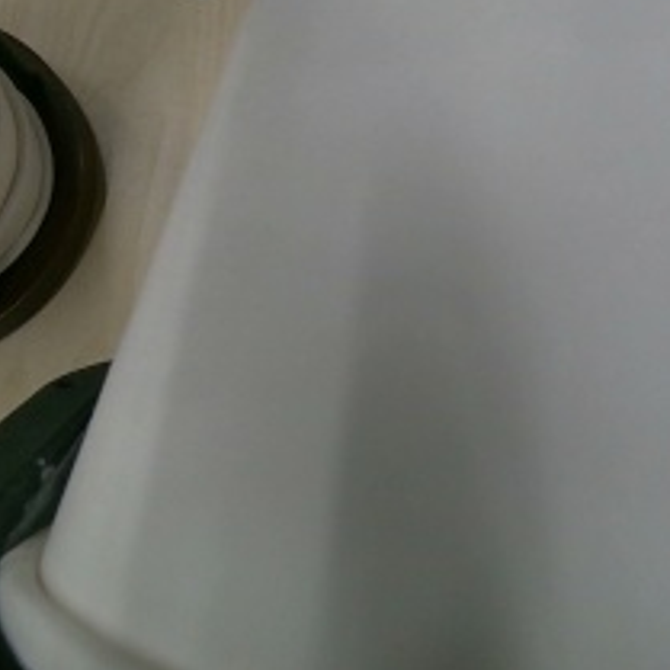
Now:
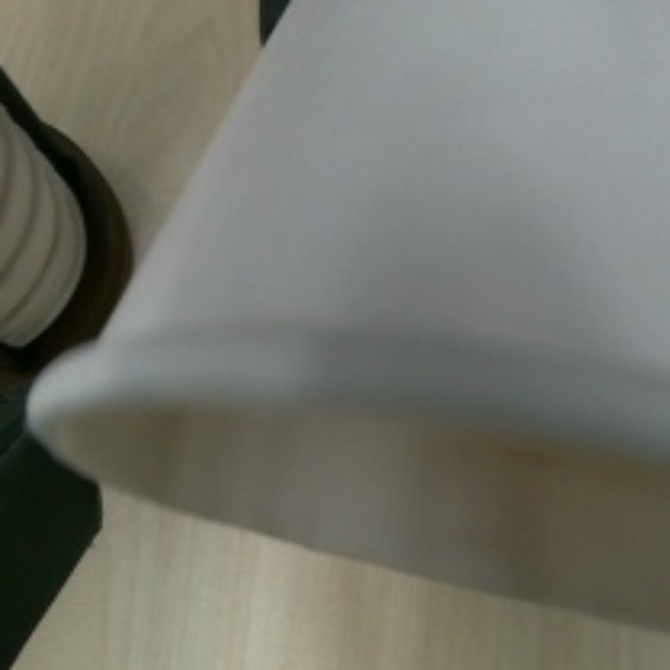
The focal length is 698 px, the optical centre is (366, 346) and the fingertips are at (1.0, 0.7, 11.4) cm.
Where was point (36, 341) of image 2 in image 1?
[1, 277]
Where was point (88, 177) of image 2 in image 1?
[55, 97]
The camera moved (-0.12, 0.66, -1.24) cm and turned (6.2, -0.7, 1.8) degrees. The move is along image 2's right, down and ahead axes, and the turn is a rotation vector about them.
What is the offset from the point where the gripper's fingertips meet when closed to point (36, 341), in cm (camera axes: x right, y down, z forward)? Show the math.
In image 1: (1, 277)
Lens distortion: small
Corrected for the turn = (1, 277) rotated by (-6.2, 0.7, -1.8) degrees = (12, 364)
Shift in x = 12 − 36 = -24 px
Pixels from centre = 12 − 366 = -354 px
Depth = (focal length × move right − pixels from centre × move ahead) ÷ shift = (698 × (-0.12) − (-354) × (-1.24)) ÷ (-24) = (-83.76 − 438.96) ÷ (-24) = -522.72 ÷ (-24) = 21.8 cm
Right of the camera = (x − centre x) × depth ÷ focal length = (36 − 366) × 21.8 ÷ 698 = -10.3 cm
Down from the camera = (y − centre y) × depth ÷ focal length = (341 − 346) × 21.8 ÷ 698 = -0.2 cm
From the fingertips = (right, down, depth) − fingertips = (-10.3, -0.2, 21.8) − (1.0, 0.7, 11.4) = (-11.3, -0.9, 10.4) cm
Would the fingertips close on that exact spot? no
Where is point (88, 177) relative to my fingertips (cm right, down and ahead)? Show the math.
In image 1: (55, 97)
Lens distortion: small
Corrected for the turn = (55, 97) rotated by (-6.2, 0.7, -1.8) degrees = (68, 190)
Shift in x = 68 − 88 = -20 px
Pixels from centre = 68 − 366 = -298 px
Depth = (focal length × move right − pixels from centre × move ahead) ÷ shift = (698 × (-0.12) − (-298) × (-1.24)) ÷ (-20) = (-83.76 − 369.52) ÷ (-20) = -453.28 ÷ (-20) = 22.7 cm
Right of the camera = (x − centre x) × depth ÷ focal length = (88 − 366) × 22.7 ÷ 698 = -9.0 cm
Down from the camera = (y − centre y) × depth ÷ focal length = (177 − 346) × 22.7 ÷ 698 = -5.5 cm
From the fingertips = (right, down, depth) − fingertips = (-9.0, -5.5, 22.7) − (1.0, 0.7, 11.4) = (-10.0, -6.2, 11.3) cm
Would the fingertips close on that exact spot? no
